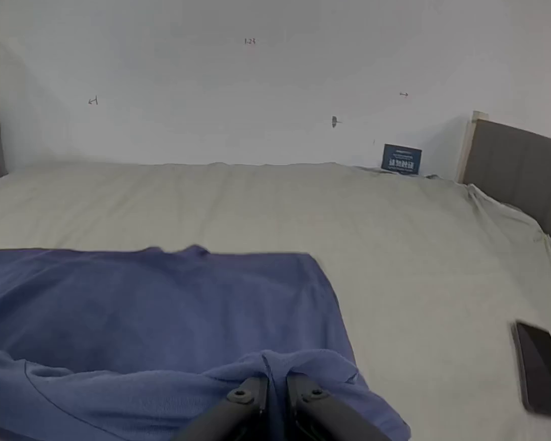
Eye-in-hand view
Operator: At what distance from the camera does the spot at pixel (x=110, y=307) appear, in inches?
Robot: 12.2
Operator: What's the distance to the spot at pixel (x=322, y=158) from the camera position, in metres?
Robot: 1.120
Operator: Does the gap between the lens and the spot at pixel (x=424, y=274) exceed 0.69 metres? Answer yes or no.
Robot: No.
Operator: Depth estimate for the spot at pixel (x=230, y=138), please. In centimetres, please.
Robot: 107.6
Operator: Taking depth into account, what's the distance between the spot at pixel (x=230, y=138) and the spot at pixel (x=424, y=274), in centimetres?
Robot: 87.3
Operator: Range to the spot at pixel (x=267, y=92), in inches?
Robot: 39.9
